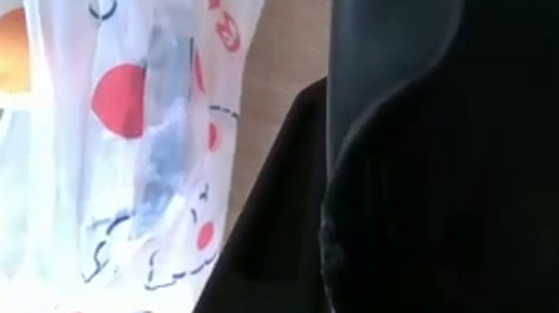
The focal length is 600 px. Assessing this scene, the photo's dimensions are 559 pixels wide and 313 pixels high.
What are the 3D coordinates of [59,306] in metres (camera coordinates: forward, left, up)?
(0.261, 0.087, -0.060)

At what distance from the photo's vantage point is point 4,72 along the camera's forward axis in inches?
10.68

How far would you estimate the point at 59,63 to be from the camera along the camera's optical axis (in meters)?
0.23

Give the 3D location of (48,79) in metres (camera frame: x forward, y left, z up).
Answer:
(0.227, 0.081, 0.028)

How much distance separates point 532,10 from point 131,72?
196mm

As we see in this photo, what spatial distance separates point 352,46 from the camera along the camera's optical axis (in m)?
0.10

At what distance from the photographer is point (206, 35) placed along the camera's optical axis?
0.27 metres

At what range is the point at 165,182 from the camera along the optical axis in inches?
10.06

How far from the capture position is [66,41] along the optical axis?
225 millimetres

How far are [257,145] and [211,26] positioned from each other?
2.39 inches

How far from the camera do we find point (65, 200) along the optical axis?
238 mm

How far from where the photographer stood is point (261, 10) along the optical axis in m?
0.29

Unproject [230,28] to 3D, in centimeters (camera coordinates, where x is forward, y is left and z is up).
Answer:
(27.9, 2.2, 5.9)

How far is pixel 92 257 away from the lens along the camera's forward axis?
0.25 m
